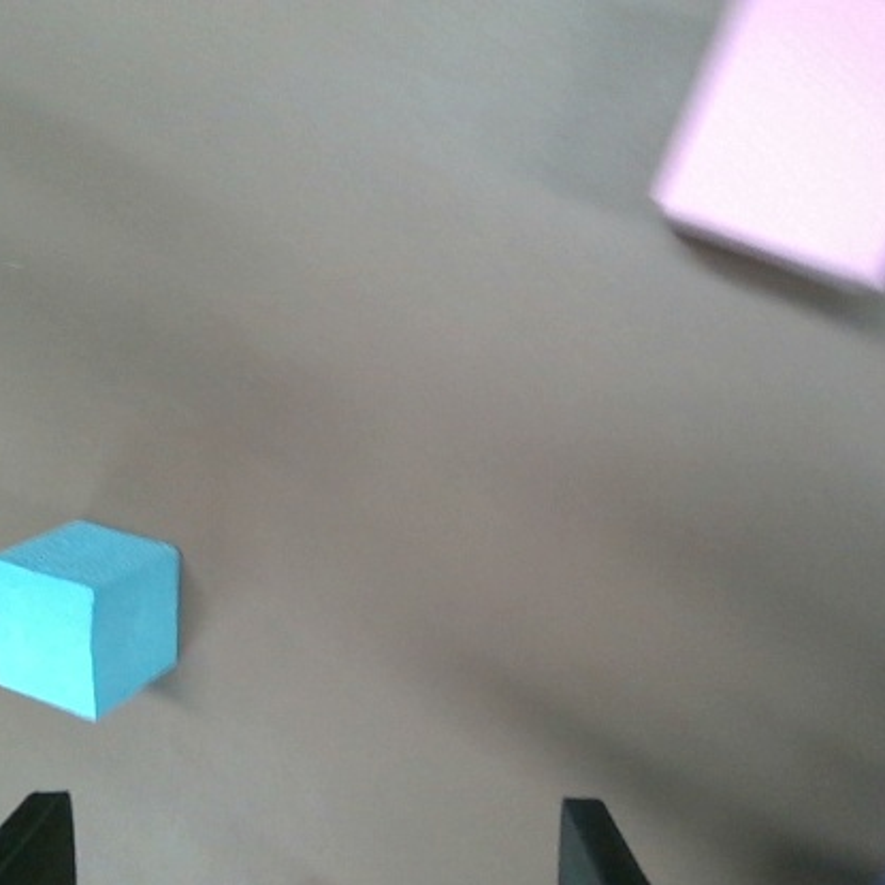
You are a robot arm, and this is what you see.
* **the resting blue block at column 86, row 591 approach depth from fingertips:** 18 centimetres
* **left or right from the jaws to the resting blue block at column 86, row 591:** left
